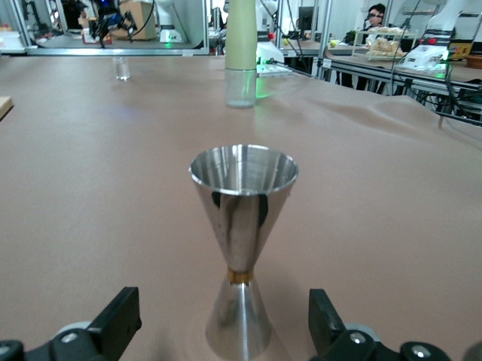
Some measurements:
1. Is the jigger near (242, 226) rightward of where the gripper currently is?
yes
